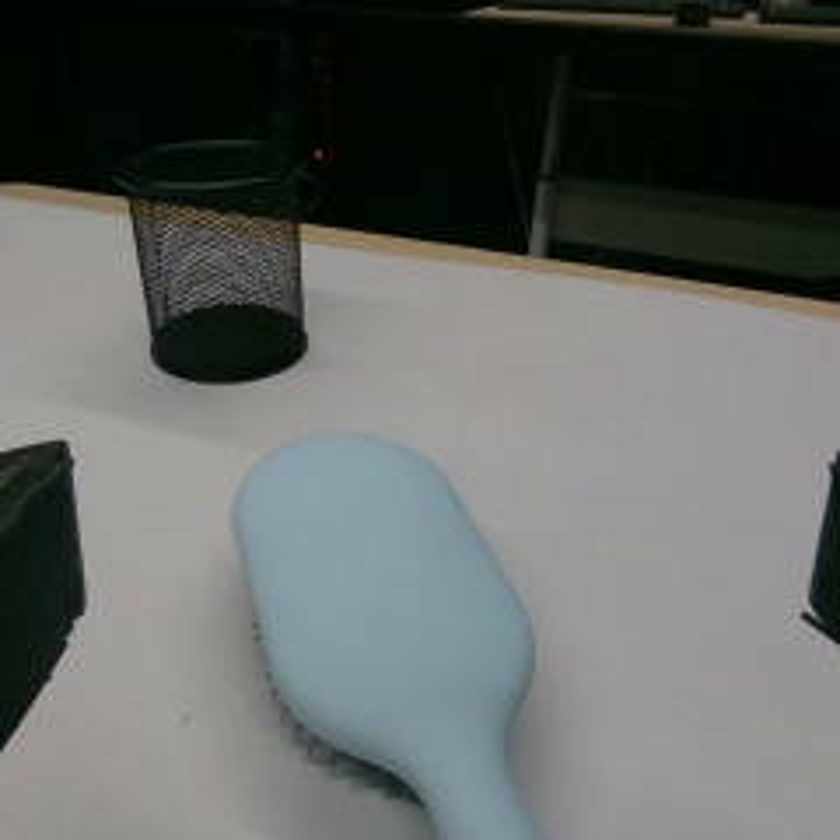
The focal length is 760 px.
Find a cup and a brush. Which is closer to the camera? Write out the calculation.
Cup: at (218, 260), depth: about 34.5 cm
Brush: at (390, 603), depth: about 20.0 cm
Depths: 20.0 < 34.5
Answer: brush
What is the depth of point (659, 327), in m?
0.445
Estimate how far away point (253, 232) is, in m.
0.345
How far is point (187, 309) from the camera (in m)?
0.359
